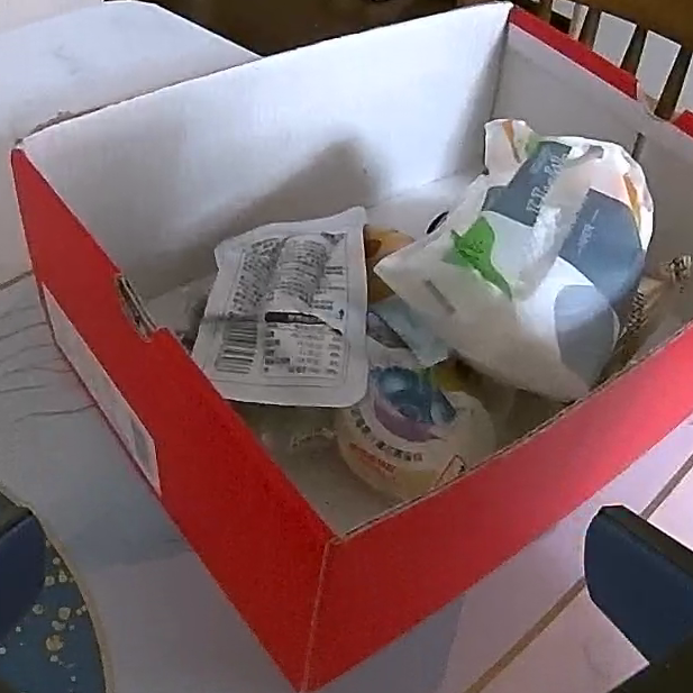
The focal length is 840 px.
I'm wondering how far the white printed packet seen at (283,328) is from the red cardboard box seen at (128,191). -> It comes to 3.8 inches.
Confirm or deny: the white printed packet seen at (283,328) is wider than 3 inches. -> Nope.
